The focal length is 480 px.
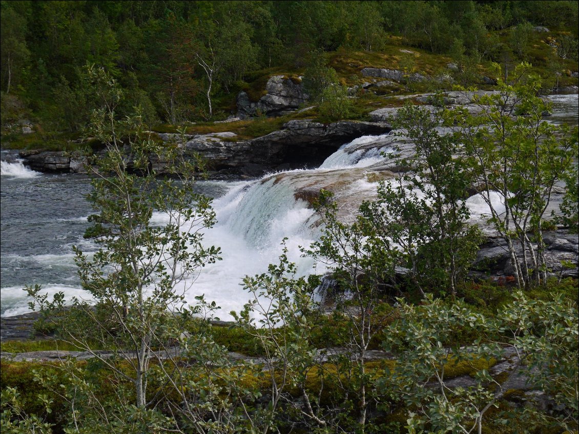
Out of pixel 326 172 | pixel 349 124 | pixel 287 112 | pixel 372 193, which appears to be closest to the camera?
pixel 372 193

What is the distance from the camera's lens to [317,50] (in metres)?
55.7

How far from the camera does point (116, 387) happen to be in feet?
26.0

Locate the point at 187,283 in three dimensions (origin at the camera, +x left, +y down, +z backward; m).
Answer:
(3.92, 2.56, -18.53)

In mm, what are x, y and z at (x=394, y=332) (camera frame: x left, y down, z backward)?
(-1037, 1135, -4754)

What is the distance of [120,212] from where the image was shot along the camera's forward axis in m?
6.66

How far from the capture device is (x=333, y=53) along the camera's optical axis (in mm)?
69938

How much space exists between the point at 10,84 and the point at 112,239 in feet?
255

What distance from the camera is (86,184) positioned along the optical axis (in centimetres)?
3697

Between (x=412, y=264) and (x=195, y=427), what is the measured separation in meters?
5.67

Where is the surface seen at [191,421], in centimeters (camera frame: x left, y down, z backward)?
(98, 206, -486)

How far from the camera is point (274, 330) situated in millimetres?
7457

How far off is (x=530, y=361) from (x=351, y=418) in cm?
257

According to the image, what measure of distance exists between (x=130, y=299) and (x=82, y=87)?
58274 millimetres

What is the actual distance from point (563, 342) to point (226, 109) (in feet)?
194

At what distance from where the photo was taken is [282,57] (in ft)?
236

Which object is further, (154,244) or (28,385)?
(28,385)

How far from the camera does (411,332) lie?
4121mm

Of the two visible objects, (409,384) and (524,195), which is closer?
(409,384)

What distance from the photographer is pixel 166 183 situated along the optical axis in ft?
23.2

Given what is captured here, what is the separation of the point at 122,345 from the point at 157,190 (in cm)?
386

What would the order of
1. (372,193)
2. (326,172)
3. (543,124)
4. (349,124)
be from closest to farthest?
(543,124) → (372,193) → (326,172) → (349,124)
